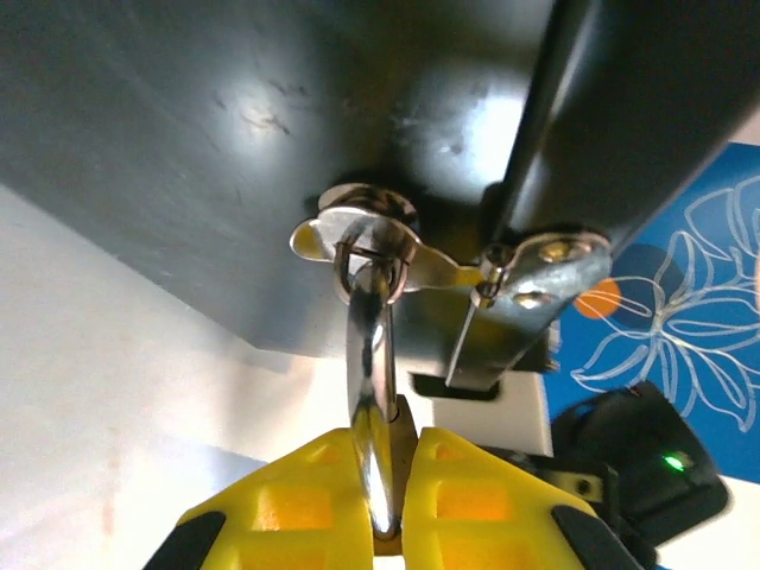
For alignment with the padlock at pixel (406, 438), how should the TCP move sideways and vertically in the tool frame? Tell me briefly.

The offset is 0.3 cm right and 1.2 cm up.

